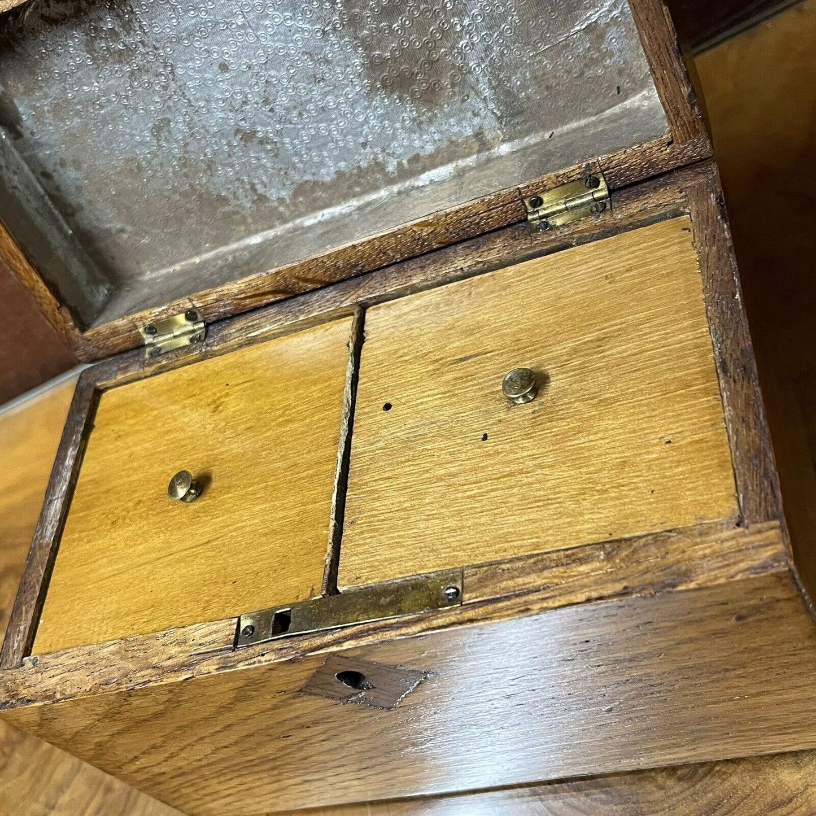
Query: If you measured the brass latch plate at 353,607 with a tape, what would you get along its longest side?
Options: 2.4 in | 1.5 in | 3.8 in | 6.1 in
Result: 2.4 in
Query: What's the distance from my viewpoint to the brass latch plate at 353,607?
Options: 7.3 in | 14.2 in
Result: 14.2 in
